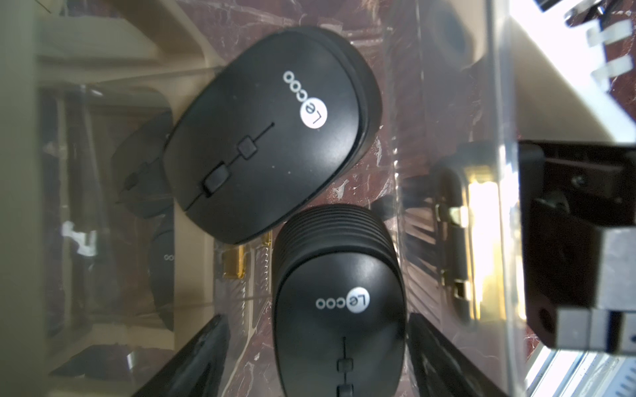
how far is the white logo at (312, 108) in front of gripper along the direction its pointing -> The white logo at (312, 108) is 24mm ahead.
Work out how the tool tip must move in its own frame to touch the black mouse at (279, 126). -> It's 14mm to the left, 73mm up and 23mm forward in the gripper's frame.
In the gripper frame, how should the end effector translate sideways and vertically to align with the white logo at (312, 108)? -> To center the white logo at (312, 108) on the tool axis, the gripper moves 2mm to the left and 79mm up.
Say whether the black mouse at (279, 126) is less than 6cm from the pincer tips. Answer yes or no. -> no
